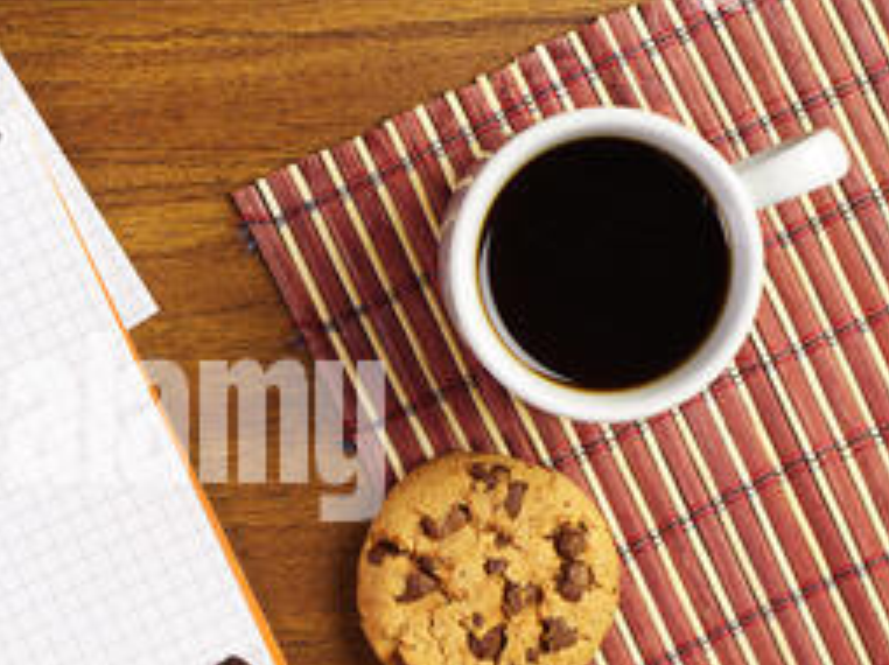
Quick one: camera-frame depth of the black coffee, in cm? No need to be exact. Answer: 40 cm
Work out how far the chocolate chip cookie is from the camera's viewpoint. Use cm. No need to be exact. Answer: 42 cm
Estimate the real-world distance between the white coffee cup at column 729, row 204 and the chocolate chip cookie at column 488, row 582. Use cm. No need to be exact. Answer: 10 cm
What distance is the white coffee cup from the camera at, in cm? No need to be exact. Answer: 38 cm
